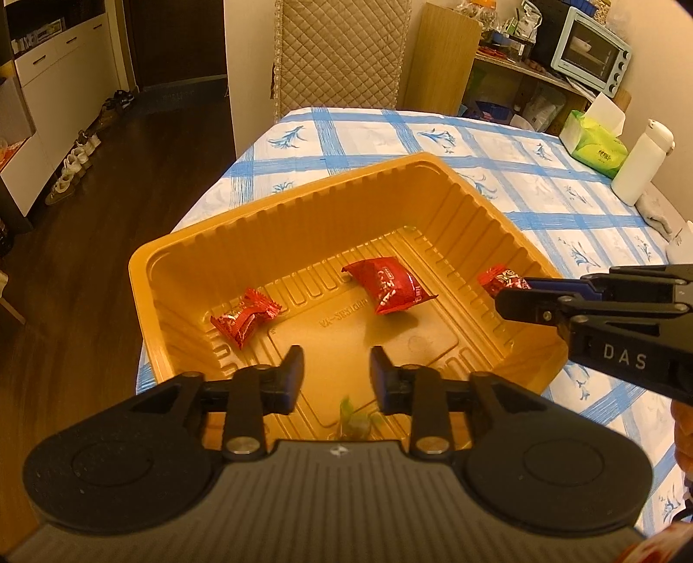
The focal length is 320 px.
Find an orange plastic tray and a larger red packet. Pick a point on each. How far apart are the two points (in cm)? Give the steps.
Orange plastic tray: at (277, 217), depth: about 22.9 cm
Larger red packet: at (390, 286), depth: about 22.8 cm
Difference across the image: about 9.5 cm
Depth difference = 22.9 - 22.8 = 0.1 cm
Straight-line distance = sqrt(difference across the image^2 + depth difference^2) = sqrt(9.5^2 + 0.1^2) = 9.5 cm
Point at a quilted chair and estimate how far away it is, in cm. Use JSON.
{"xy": [338, 52], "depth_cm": 85.4}
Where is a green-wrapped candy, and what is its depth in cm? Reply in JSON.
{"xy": [357, 419], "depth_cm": 20.0}
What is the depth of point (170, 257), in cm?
19.8
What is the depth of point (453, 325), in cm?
25.1
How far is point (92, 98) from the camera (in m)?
1.578
